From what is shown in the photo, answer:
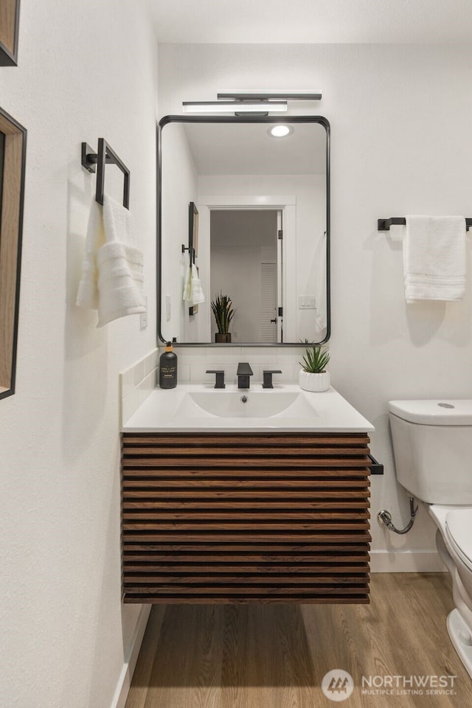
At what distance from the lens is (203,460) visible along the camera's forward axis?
1.21 meters

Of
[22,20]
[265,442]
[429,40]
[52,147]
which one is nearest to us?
[22,20]

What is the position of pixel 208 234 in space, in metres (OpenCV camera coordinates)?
(-0.12, -0.53, 1.79)

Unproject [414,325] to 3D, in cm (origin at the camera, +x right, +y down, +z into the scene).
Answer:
(81, -13, 185)

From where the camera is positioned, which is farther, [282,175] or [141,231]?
[282,175]

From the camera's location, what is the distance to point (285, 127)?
5.89 feet

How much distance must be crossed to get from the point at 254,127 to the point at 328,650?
207 centimetres

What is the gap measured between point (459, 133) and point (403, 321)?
86 centimetres

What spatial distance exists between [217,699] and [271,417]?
2.97 ft

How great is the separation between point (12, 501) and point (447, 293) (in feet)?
5.66

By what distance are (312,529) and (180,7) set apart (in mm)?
1944

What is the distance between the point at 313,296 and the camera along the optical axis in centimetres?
181

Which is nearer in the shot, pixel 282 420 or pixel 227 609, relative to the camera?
pixel 282 420

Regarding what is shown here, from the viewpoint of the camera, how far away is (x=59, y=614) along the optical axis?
78 cm

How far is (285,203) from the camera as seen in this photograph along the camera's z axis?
1.79 meters

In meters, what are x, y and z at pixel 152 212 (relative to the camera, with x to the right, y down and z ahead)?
(-0.35, -0.59, 1.72)

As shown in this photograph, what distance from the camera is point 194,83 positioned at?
1807mm

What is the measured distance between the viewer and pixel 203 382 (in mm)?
1862

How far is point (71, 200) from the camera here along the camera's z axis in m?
0.84

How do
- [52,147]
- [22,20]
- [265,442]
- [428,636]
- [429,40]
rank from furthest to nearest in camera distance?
[429,40] → [428,636] → [265,442] → [52,147] → [22,20]

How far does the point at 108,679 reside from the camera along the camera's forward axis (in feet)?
3.57

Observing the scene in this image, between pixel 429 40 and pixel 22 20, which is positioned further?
pixel 429 40

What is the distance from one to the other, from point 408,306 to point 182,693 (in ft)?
5.51
